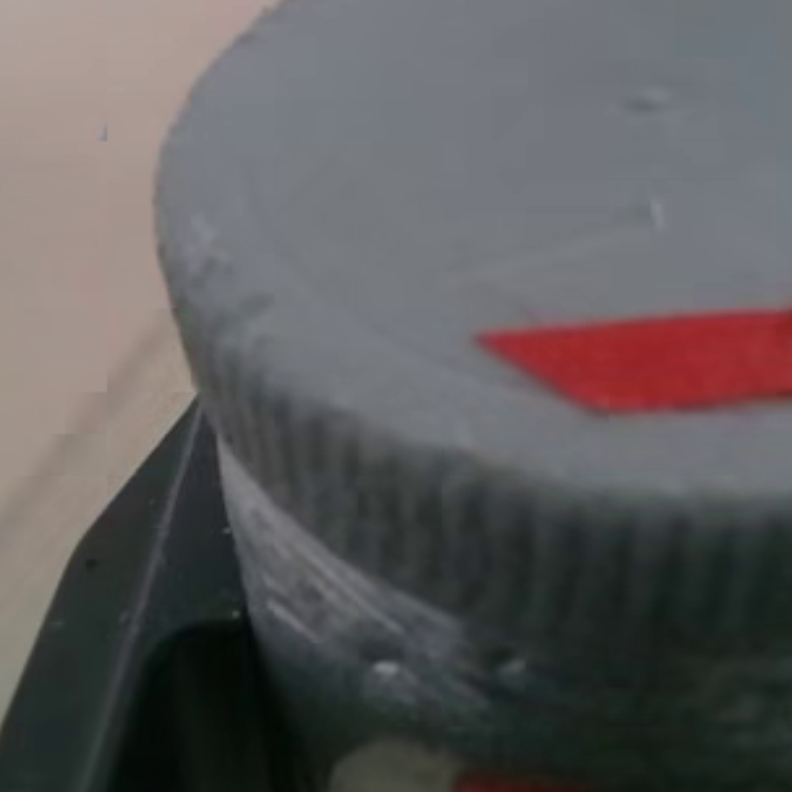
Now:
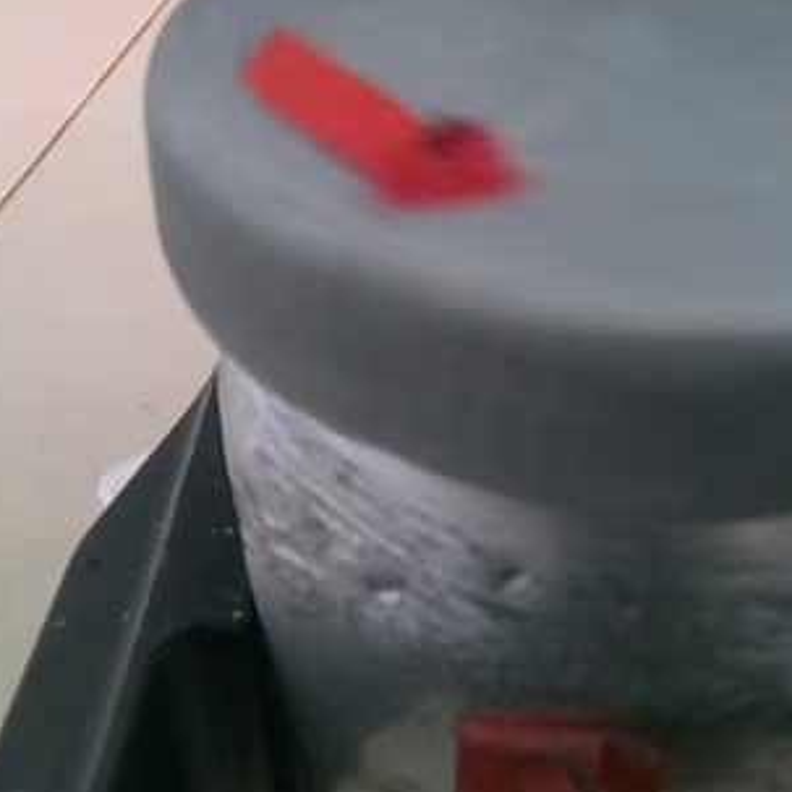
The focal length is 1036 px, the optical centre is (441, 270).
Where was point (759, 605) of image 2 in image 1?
moved
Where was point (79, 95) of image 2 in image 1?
hidden
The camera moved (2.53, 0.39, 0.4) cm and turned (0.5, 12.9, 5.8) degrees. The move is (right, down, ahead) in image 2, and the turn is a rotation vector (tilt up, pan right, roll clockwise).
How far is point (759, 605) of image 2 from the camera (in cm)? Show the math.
In image 1: it moved, so can't triangulate
Depth ≈ 5.6 cm
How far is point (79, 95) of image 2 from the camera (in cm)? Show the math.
In image 1: hidden, so can't triangulate
Depth ≈ 49.8 cm
